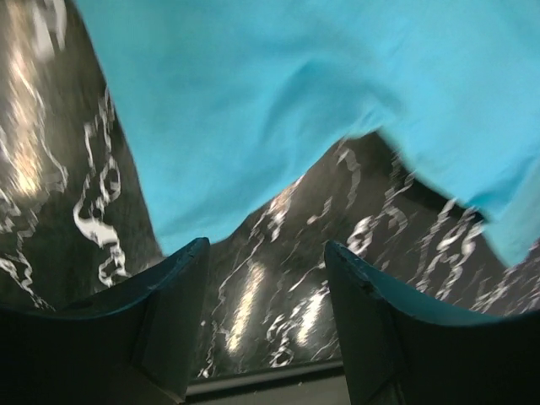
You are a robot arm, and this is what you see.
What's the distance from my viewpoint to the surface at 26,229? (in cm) 19.4
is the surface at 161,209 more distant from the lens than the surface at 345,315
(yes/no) yes
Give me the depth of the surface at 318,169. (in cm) 24.8
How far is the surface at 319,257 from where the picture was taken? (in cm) 30.1
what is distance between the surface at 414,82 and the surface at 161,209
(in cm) 19.9
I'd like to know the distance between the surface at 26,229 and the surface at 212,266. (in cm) 12.4
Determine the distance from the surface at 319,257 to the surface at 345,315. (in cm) 18.9
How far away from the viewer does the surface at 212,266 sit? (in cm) 26.0
